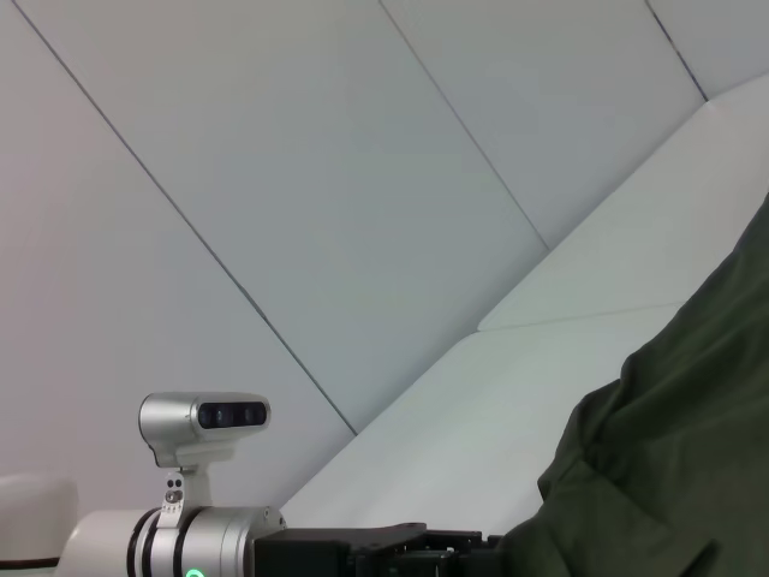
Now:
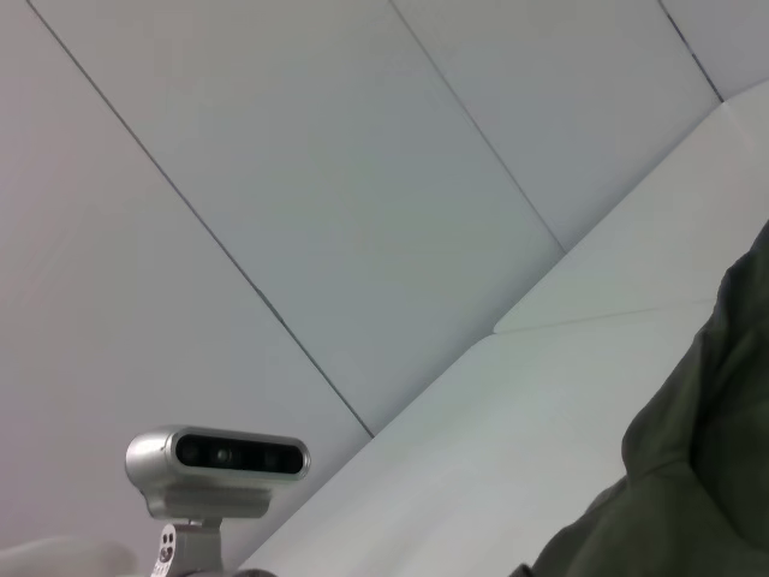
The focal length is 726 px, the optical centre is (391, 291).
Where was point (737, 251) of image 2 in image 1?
[718, 253]
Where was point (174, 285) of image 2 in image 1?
[156, 282]
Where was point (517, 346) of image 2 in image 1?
[500, 345]
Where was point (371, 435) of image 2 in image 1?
[355, 433]
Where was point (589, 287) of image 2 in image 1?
[572, 286]
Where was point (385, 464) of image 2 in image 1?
[367, 463]
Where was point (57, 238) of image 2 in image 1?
[36, 234]
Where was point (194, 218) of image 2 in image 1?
[176, 214]
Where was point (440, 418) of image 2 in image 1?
[423, 417]
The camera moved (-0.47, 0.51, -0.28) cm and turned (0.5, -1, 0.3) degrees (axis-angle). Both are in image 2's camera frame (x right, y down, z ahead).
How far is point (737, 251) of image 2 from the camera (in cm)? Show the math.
Same point in image 1: (718, 253)
Lens distortion: small
With the camera's turn undone = (718, 253) rotated by (-0.5, 1, -0.3) degrees = (733, 257)
Shift in y = 257 - 251 = 6 px, too small to triangulate
Depth by eye ≈ 65.4 cm
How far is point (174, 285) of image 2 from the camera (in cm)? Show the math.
Same point in image 1: (156, 282)
Lens distortion: small
With the camera's turn undone = (156, 282) rotated by (-0.5, 1, -0.3) degrees = (170, 290)
Shift in y = 290 - 285 = 5 px, too small to triangulate
Depth by eye ≈ 83.8 cm
